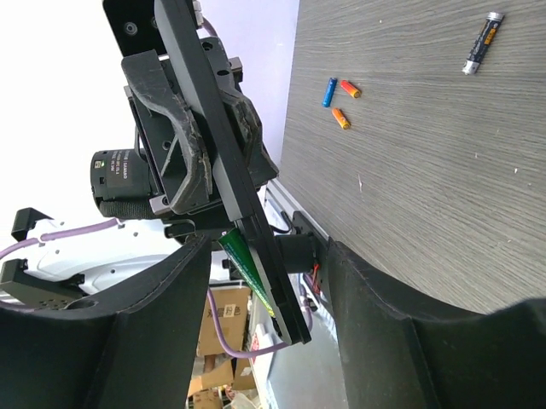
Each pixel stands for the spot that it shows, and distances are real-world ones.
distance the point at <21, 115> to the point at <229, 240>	0.668 m
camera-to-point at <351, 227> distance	0.439 m
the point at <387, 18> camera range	0.364 m
